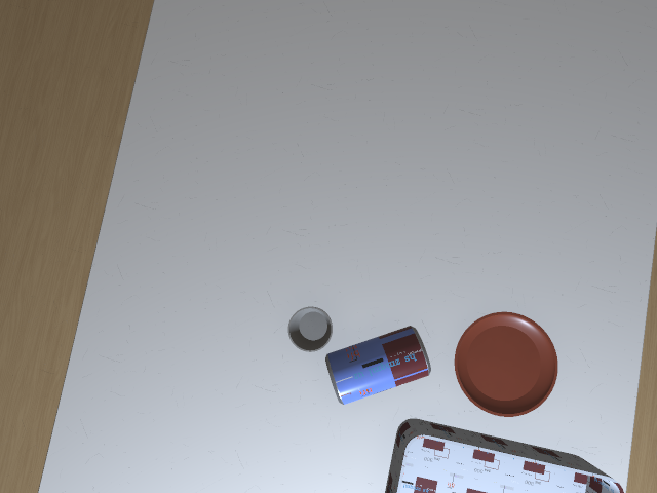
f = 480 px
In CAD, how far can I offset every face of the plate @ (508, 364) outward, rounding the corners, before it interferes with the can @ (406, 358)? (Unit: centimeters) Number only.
3.8
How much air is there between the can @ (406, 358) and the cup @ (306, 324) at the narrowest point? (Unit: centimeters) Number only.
1.4
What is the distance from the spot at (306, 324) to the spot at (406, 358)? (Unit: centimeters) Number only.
14.5
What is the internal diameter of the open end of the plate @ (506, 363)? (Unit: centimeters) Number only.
12.9
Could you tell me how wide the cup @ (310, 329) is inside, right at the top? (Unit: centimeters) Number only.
5.1
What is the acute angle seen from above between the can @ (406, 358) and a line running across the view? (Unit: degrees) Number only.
19
